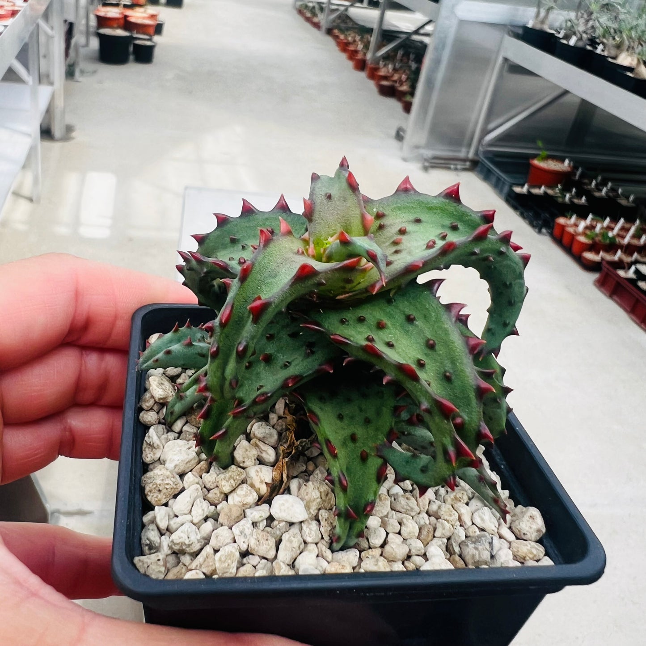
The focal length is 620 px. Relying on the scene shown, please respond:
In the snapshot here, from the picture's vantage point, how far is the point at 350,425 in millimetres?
522

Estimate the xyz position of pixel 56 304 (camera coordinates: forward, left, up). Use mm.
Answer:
(716, 310, 21)

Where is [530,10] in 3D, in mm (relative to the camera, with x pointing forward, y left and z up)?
(3145, -1061, 1595)

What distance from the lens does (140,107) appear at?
11.2 feet

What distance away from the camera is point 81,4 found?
4.59 metres

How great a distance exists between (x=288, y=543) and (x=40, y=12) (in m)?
2.20

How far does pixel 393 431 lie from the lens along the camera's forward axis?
1.77ft

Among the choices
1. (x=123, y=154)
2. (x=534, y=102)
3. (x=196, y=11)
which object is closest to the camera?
(x=123, y=154)

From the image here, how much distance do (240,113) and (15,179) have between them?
1.67 m

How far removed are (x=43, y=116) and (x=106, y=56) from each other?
1.61m

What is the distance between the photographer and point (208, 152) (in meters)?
3.00

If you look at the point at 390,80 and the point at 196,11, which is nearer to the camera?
the point at 390,80

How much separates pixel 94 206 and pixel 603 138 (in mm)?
2924

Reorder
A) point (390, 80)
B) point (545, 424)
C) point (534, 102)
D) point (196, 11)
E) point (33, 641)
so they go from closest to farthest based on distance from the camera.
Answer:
point (33, 641), point (545, 424), point (534, 102), point (390, 80), point (196, 11)

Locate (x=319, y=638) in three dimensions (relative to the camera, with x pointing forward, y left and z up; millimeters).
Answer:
(556, 3, -285)

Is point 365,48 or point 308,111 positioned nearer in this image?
point 308,111

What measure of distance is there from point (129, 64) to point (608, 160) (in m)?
3.18

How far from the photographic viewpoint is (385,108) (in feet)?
13.9

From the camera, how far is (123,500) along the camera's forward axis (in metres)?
0.51

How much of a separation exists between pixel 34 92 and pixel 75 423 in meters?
1.77

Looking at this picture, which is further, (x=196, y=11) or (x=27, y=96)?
(x=196, y=11)

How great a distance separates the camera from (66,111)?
10.4 ft

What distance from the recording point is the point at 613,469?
161 centimetres
